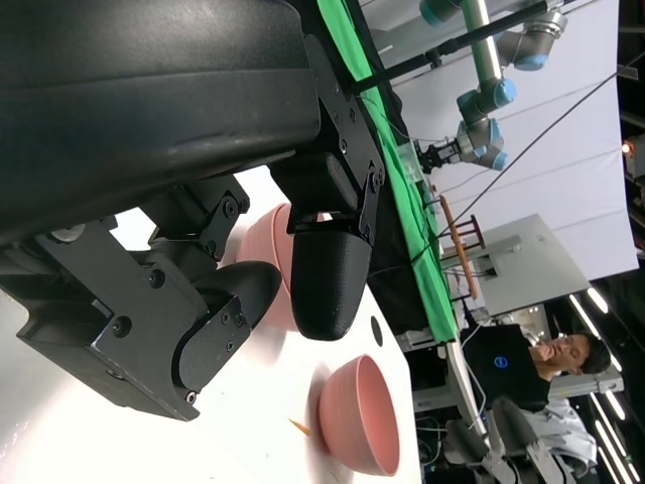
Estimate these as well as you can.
### What's the camera depth reading for the spot at pixel (371,197), in cm? Answer in a sentence.
Along the camera's viewing axis, the spot at pixel (371,197) is 14.6cm out.

### What's the camera depth reading for the side bowl at (357,418), in cm? Answer in a sentence.
Along the camera's viewing axis, the side bowl at (357,418) is 38.1cm out.

### What's the camera depth reading for the spot at pixel (386,208), in cm? Answer in a sentence.
Along the camera's viewing axis, the spot at pixel (386,208) is 105.5cm out.

